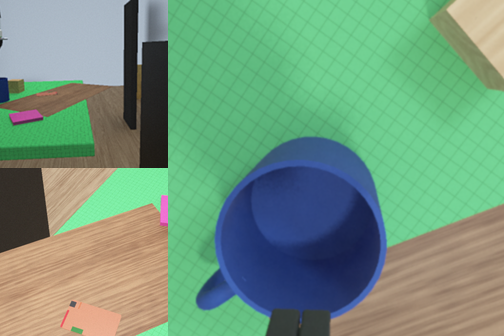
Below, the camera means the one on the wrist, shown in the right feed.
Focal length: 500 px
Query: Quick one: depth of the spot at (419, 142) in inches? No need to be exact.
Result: 13 inches
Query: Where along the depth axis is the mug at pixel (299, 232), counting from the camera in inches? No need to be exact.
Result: 13 inches
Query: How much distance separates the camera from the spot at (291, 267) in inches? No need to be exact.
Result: 12 inches
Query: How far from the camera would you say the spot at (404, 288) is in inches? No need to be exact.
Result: 13 inches
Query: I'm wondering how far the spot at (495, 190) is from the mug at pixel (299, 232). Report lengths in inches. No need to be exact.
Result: 5 inches
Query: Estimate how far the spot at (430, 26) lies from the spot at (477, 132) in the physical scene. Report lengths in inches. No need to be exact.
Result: 3 inches
